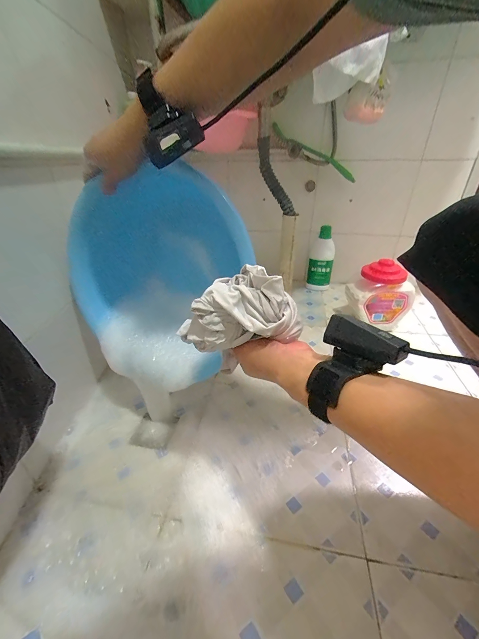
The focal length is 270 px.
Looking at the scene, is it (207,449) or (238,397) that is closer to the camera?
(207,449)

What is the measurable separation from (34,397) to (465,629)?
1.919 ft

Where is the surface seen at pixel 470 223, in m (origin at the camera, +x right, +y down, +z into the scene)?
(0.282, -0.117, 0.331)

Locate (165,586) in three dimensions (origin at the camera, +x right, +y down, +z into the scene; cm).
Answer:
(-9.6, 34.6, 35.1)

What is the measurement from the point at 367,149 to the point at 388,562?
1069mm

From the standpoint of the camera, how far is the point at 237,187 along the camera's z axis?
984 millimetres

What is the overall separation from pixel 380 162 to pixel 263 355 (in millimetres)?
956

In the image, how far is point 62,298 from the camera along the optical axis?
0.547 meters

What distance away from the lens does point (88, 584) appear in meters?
0.349

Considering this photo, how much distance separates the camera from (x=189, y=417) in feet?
1.935

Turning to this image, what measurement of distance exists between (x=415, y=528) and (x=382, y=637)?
14.6cm

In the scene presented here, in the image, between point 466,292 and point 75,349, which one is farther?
point 75,349

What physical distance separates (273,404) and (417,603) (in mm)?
347

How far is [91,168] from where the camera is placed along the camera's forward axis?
15.98 inches

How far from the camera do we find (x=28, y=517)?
0.427m

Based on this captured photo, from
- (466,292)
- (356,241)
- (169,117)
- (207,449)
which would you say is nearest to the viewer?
(169,117)

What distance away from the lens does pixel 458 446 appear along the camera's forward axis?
0.537 feet

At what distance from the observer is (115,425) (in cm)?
56.8

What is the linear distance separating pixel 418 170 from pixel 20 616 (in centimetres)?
137.7

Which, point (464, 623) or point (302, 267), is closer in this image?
point (464, 623)

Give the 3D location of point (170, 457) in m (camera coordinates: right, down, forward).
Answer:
(-0.129, 0.260, 0.510)

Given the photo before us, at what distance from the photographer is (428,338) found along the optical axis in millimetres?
820

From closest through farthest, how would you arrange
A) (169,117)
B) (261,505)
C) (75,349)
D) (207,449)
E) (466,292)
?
(169,117)
(466,292)
(261,505)
(207,449)
(75,349)
